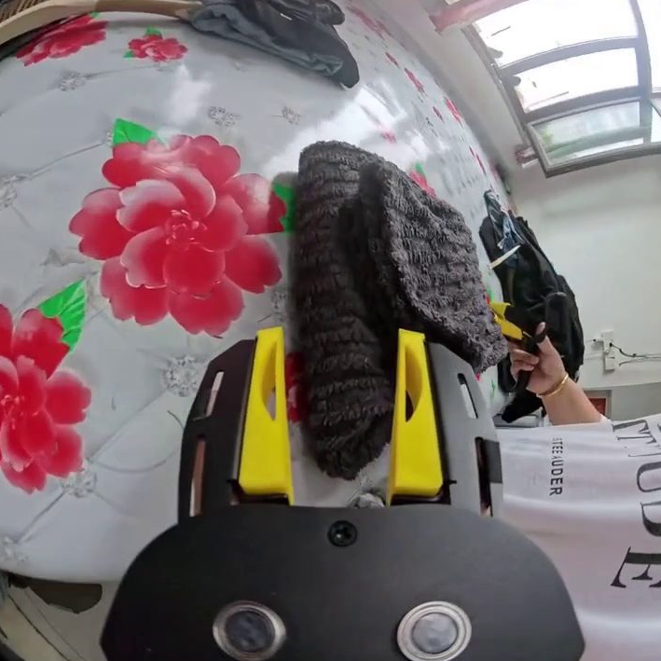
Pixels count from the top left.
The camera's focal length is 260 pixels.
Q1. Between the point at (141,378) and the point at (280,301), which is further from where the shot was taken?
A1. the point at (280,301)

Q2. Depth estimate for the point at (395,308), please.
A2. approximately 0.216 m

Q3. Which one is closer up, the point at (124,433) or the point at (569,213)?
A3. the point at (124,433)

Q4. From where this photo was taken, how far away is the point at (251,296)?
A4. approximately 0.245 m

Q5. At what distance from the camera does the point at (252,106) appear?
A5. approximately 0.265 m

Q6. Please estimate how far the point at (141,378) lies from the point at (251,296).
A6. approximately 0.123 m

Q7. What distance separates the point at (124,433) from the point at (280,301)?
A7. approximately 0.187 m

